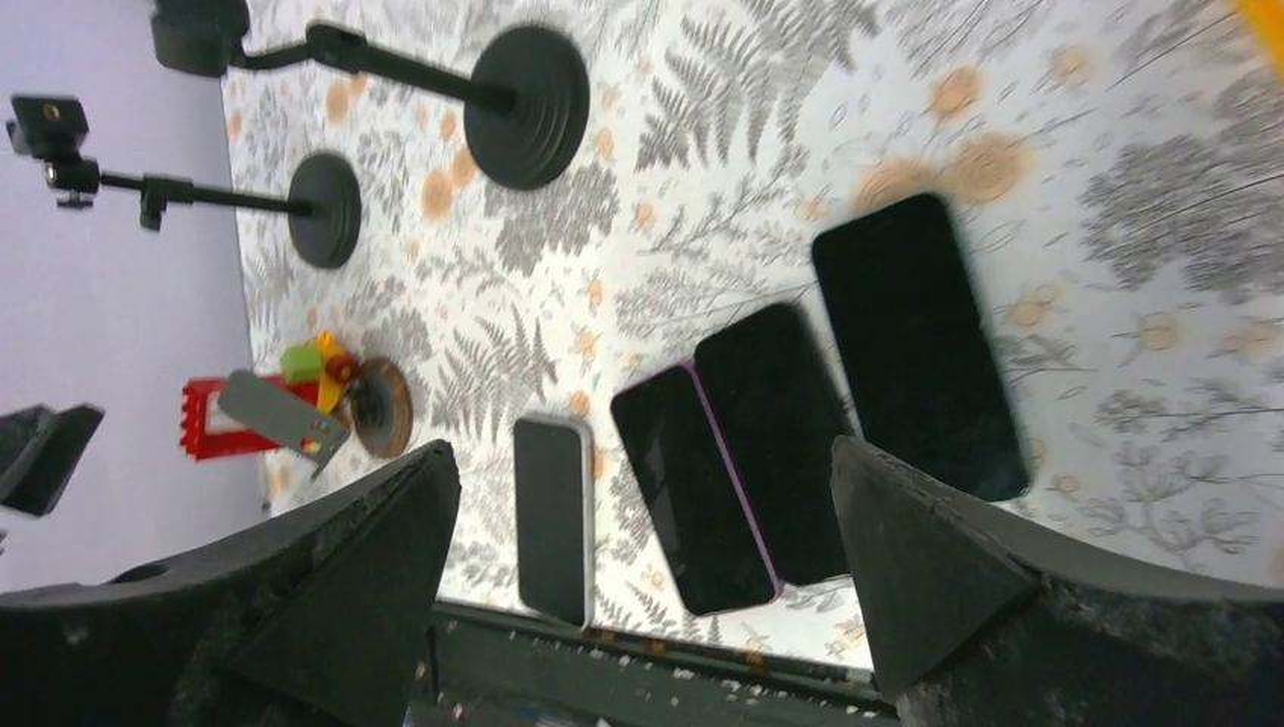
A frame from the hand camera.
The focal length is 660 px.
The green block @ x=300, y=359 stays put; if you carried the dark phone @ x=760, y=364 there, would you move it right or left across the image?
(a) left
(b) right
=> (a) left
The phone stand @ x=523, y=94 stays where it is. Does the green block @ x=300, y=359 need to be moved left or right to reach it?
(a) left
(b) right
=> (b) right
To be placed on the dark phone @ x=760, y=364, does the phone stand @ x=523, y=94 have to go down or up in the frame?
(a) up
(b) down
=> (b) down
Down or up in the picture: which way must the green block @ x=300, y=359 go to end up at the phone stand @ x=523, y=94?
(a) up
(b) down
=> (a) up
